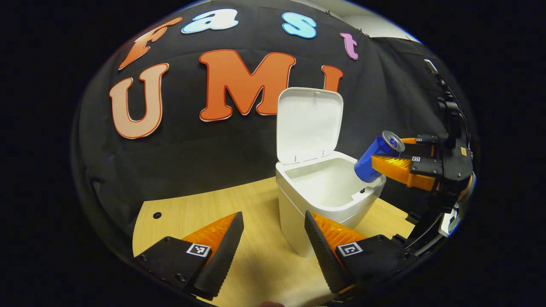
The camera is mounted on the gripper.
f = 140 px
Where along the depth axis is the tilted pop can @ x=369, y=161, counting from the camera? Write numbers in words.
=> Two hundred six millimetres.
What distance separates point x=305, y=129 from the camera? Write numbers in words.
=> Three hundred twenty-nine millimetres.
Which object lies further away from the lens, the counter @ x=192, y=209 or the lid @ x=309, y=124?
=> The counter.
